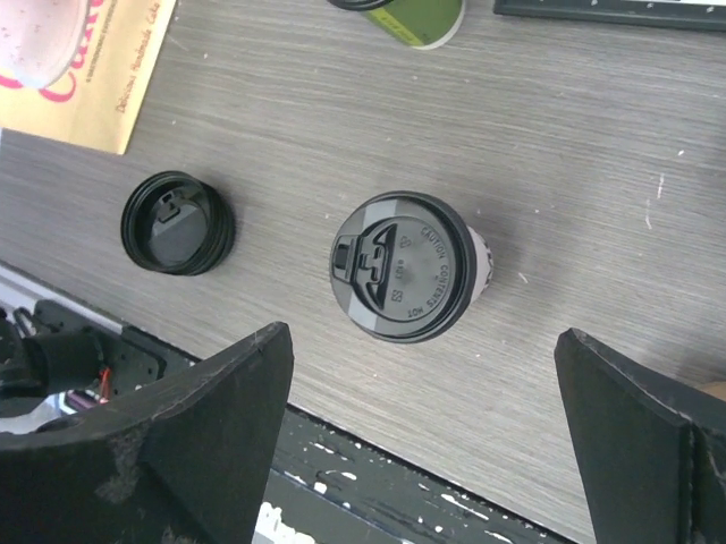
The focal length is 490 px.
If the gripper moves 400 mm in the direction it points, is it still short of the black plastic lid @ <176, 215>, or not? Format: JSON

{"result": false}

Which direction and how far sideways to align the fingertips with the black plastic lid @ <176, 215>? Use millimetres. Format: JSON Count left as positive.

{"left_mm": 229}

